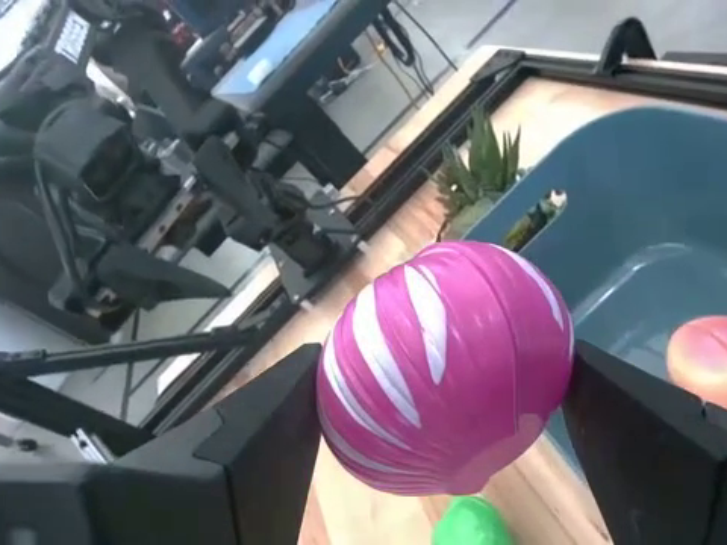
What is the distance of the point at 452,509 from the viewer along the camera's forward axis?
0.301 m

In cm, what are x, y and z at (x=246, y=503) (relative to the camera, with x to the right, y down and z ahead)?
(-1.6, 3.1, 6.7)

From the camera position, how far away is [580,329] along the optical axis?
359mm

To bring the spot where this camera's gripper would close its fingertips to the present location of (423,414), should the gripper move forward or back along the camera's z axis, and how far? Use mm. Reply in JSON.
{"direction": "back", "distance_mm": 28}

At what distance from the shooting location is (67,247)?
1.068 ft

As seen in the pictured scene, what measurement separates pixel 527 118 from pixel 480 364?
1.816 ft

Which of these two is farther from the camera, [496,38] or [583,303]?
[496,38]

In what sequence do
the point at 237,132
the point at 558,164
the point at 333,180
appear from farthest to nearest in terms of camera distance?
1. the point at 333,180
2. the point at 237,132
3. the point at 558,164

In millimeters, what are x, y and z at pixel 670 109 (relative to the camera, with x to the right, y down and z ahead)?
(177, -94, 272)

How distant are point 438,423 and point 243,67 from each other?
126.9 cm

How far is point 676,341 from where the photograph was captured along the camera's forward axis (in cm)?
27.0

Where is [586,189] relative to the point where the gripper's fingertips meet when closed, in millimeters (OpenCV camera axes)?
(137, -76, 223)

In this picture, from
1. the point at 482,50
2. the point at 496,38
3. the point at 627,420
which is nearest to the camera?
the point at 627,420

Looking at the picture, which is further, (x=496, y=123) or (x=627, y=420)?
(x=496, y=123)

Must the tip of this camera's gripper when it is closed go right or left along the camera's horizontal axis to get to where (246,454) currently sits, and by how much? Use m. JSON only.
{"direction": "left", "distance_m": 0.033}

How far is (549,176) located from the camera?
0.324 metres

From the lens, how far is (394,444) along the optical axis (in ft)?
0.271

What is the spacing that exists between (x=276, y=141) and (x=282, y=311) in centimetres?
42.9

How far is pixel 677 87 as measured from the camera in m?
0.418

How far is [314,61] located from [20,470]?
3.218 ft

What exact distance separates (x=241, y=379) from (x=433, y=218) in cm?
32.4

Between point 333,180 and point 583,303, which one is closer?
point 583,303

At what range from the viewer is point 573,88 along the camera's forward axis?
1.783 ft

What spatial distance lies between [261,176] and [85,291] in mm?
294

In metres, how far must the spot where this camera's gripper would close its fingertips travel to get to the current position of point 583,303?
0.296

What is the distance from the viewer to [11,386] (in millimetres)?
584

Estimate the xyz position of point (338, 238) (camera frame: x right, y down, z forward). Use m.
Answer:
(-0.031, -0.044, 0.645)
